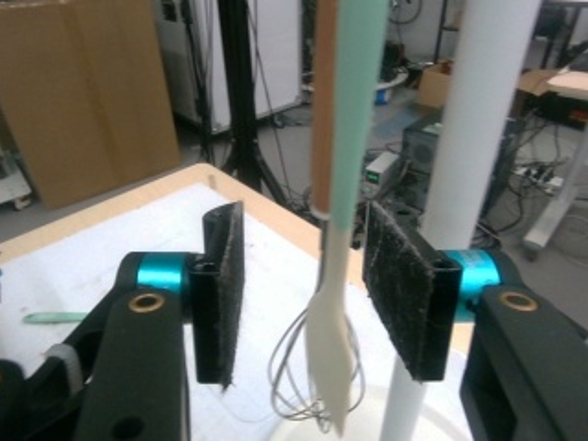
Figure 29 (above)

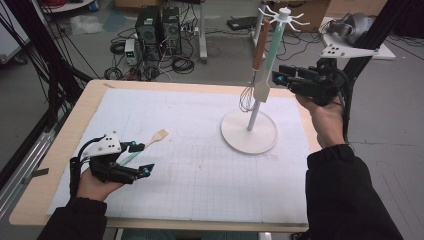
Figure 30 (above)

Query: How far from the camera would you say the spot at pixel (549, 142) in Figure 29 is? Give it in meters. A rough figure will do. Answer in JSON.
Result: {"result_m": 2.3}
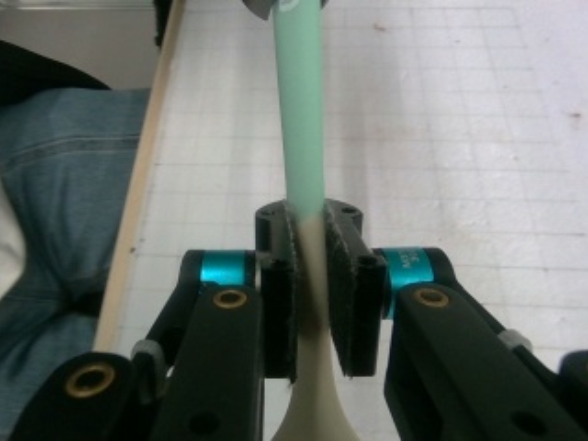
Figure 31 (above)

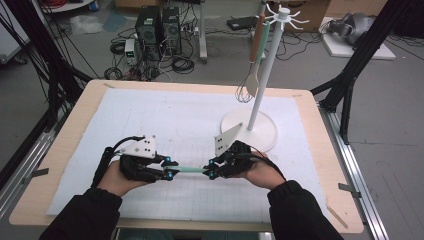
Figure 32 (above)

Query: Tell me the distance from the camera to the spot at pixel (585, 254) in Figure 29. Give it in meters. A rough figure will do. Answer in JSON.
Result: {"result_m": 1.5}
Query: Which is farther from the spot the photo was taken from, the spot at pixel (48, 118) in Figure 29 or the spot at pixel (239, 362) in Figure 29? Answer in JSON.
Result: {"result": "spot at pixel (48, 118) in Figure 29"}
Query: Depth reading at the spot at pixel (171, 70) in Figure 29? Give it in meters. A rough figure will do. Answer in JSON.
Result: {"result_m": 2.3}
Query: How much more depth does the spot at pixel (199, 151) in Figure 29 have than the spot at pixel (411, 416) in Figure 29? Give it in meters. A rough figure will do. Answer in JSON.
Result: {"result_m": 2.1}
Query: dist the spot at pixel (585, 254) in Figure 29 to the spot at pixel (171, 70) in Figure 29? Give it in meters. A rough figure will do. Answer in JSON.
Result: {"result_m": 2.2}
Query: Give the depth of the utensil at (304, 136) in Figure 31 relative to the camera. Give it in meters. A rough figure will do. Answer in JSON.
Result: {"result_m": 0.1}
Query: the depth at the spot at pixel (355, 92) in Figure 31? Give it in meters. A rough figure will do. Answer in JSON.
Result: {"result_m": 0.3}
